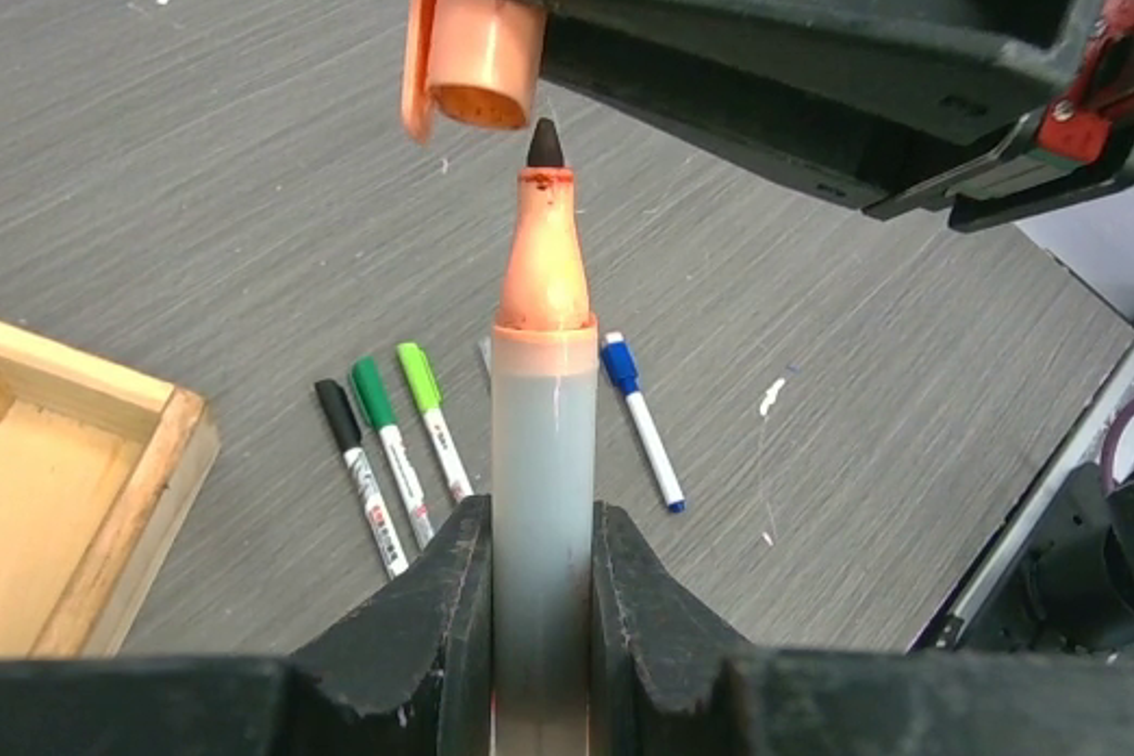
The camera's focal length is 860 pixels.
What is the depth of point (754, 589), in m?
0.46
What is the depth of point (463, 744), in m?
0.08
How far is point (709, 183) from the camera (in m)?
0.58
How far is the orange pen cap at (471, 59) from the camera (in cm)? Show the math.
Actual span ≈ 1.9 cm
Opposite edges: (404, 52), (538, 67)
Span in pixels = sqrt((538 - 404)^2 + (67 - 52)^2) = 135 px
Distance from the camera = focal length * actual span / span in pixels = 860 * 1.9 / 135 = 12.1 cm
